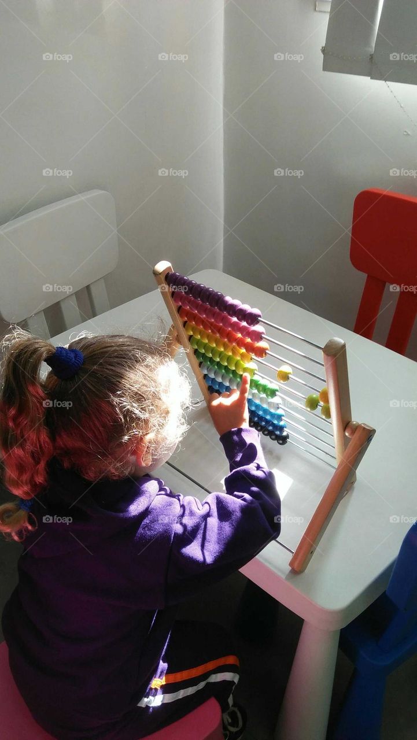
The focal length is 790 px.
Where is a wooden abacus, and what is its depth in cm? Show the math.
Location: (233, 354)
Endpoints: (164, 261), (351, 485)
Size in pixels = √((351 - 164)² + (485 - 261)²) = 292 px
Actual size ≈ 38.2 cm
Distance = focal length × actual size / size in pixels = 790 × 38.2 / 292 = 103.3 cm
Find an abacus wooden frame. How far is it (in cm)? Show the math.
Location: (340, 422)
Endpoints: (164, 261), (349, 489)
Size in pixels = √((349 - 164)² + (489 - 261)²) = 294 px
Actual size ≈ 33.9 cm
Distance = focal length × actual size / size in pixels = 790 × 33.9 / 294 = 91.1 cm
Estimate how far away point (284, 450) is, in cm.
109.1
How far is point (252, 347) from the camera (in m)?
1.017
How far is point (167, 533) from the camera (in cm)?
89.7
